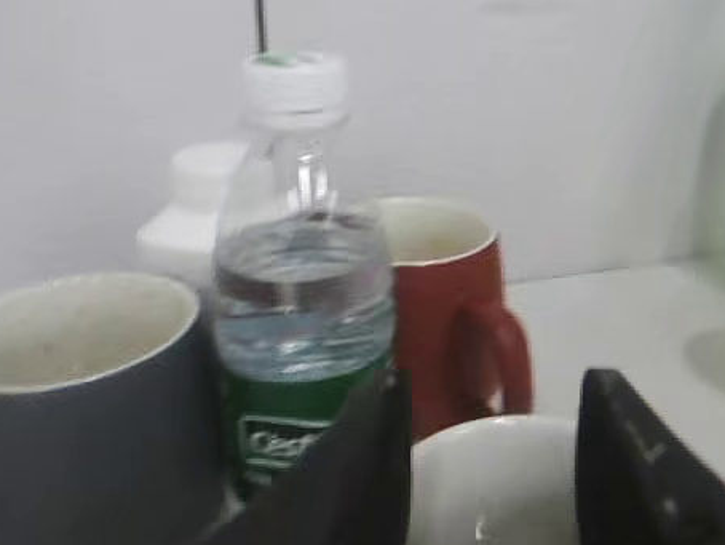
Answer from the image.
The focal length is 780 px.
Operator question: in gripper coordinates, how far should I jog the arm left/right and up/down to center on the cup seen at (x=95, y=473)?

left: 0.118 m, down: 0.082 m

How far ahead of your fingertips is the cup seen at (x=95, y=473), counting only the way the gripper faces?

0.095 m

